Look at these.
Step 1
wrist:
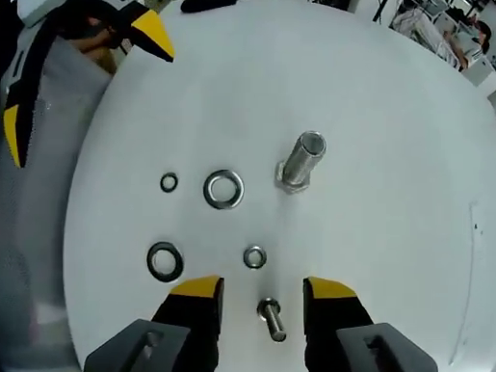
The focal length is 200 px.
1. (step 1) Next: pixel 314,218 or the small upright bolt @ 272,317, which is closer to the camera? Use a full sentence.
Weighing pixel 314,218 against the small upright bolt @ 272,317 for camera distance, the nearer is the small upright bolt @ 272,317.
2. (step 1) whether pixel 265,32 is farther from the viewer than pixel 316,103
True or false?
True.
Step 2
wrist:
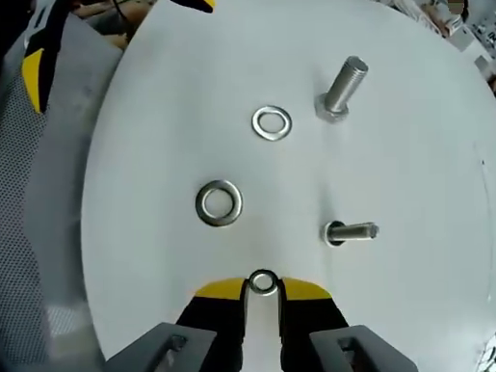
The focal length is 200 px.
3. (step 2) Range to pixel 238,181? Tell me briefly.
Along the camera's viewing axis, pixel 238,181 is 158 mm out.
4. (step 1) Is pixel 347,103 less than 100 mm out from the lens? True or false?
False.
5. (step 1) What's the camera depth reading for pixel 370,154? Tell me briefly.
Pixel 370,154 is at a depth of 190 mm.
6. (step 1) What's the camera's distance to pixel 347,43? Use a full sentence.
From where the picture was taken, pixel 347,43 is about 249 mm away.
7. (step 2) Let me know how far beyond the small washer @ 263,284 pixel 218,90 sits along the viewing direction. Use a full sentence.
The depth offset of pixel 218,90 relative to the small washer @ 263,284 is 57 mm.
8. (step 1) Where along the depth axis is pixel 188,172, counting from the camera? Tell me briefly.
The distance from the camera to pixel 188,172 is 181 mm.
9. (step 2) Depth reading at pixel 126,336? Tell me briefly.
The photo places pixel 126,336 at a depth of 123 mm.
